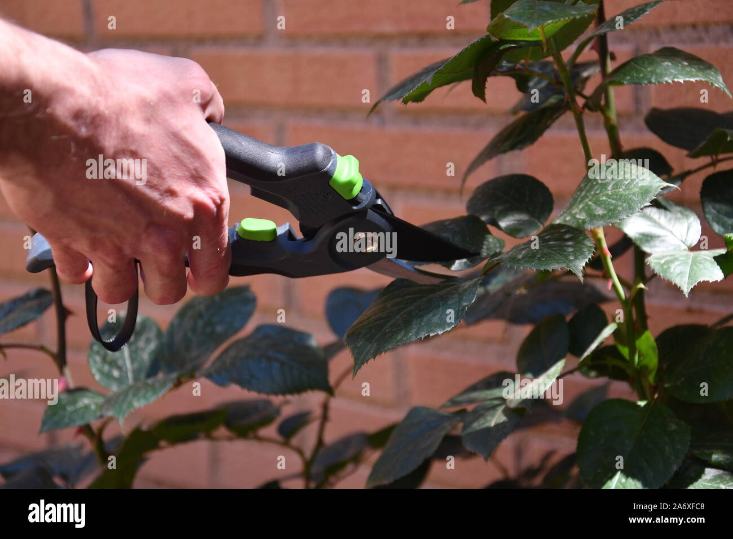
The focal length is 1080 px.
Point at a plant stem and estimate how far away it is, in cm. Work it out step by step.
Position in the image: (572, 102)
Opposite edges: (552, 38), (588, 166)
Span in the image = √((588 − 552)² + (166 − 38)²) = 133 px
Real span ≈ 6.1 cm
Depth = focal length × real span / span in the image = 1080 × 6.1 / 133 = 49.5 cm
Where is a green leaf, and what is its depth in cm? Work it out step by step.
Position in the image: (445, 72)
Opposite edges: (370, 111), (520, 43)
Span in the image = √((520 − 370)² + (111 − 43)²) = 165 px
Real span ≈ 7.3 cm
Depth = focal length × real span / span in the image = 1080 × 7.3 / 165 = 47.8 cm
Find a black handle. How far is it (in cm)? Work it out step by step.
Position in the image: (290, 177)
Opposite edges: (209, 123), (363, 208)
Span in the image = √((363 − 209)² + (208 − 123)²) = 176 px
Real span ≈ 7.9 cm
Depth = focal length × real span / span in the image = 1080 × 7.9 / 176 = 48.5 cm
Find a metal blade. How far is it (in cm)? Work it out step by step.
Position in the image: (422, 243)
Opposite edges: (371, 210), (474, 256)
Span in the image = √((474 − 371)² + (256 − 210)²) = 113 px
Real span ≈ 5.4 cm
Depth = focal length × real span / span in the image = 1080 × 5.4 / 113 = 51.6 cm
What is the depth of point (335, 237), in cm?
50.5
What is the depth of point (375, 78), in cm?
76.3
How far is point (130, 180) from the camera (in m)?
0.450
